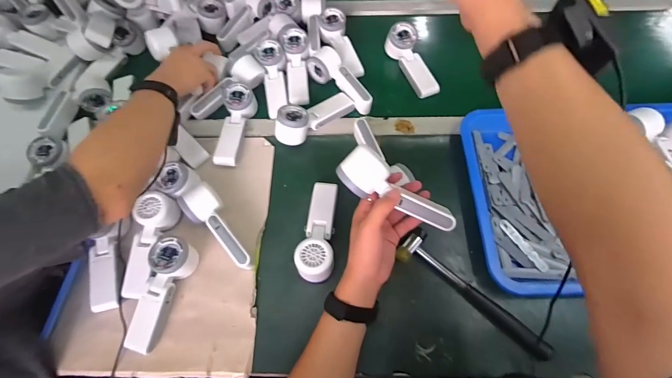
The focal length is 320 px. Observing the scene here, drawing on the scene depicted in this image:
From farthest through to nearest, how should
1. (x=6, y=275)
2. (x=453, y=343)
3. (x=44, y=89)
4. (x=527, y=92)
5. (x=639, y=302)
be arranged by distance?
(x=44, y=89) > (x=453, y=343) > (x=6, y=275) > (x=527, y=92) > (x=639, y=302)

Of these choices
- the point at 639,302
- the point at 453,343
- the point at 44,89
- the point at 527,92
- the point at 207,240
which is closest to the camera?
the point at 639,302

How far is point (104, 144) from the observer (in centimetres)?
36.2

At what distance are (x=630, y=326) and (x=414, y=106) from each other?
1.700 feet

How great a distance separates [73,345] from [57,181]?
32.5cm

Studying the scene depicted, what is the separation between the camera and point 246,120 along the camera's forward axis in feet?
2.047

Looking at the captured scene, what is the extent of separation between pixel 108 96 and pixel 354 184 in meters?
0.602

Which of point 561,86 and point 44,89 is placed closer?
point 561,86

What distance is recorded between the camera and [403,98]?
0.670m

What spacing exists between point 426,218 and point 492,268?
0.153 metres

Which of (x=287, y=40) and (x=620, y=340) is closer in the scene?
(x=620, y=340)

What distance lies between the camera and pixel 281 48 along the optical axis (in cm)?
66.9

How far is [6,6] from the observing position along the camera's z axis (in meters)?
0.766

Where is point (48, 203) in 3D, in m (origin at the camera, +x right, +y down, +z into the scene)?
(-0.291, 0.015, 0.323)

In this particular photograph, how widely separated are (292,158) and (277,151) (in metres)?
0.036

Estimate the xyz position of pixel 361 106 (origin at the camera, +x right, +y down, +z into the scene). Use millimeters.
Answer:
(52, -167, 644)

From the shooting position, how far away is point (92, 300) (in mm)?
506

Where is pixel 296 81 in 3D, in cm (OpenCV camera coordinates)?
(-8.2, -22.3, 66.3)

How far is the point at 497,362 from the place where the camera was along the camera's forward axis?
0.455 meters

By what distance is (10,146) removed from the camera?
0.712 m

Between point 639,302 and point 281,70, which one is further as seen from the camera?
point 281,70

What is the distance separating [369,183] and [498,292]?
28.7 centimetres

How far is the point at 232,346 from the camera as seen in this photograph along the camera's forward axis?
1.594 feet
